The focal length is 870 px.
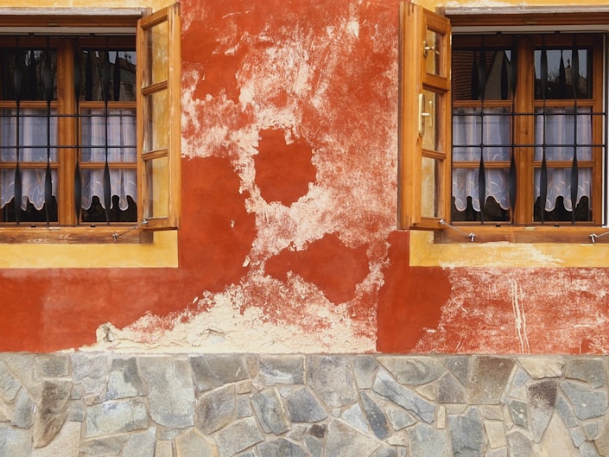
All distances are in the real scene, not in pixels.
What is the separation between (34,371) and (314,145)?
7.14 ft

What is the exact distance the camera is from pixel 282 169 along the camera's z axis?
208 inches

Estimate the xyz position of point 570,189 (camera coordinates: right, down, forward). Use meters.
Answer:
(1.67, -0.24, 5.46)

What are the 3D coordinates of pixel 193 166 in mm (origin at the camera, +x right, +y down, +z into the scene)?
(-679, -378, 5273)

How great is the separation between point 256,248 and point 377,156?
3.03 feet

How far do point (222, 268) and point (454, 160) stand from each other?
1.62m

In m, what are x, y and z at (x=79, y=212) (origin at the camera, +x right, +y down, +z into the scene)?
(-1.42, -0.10, 5.45)

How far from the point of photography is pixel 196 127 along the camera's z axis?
5268 mm

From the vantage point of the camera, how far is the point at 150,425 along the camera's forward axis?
5159 mm

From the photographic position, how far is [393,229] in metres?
5.24

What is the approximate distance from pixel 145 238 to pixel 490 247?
6.84 ft

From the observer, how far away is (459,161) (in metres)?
5.51

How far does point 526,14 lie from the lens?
525cm

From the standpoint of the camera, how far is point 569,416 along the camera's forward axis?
17.0ft

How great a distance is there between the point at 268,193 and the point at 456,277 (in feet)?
4.09

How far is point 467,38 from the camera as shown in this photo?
5521mm

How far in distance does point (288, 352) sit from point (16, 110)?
7.48ft

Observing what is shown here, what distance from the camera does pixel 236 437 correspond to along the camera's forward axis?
5.17m
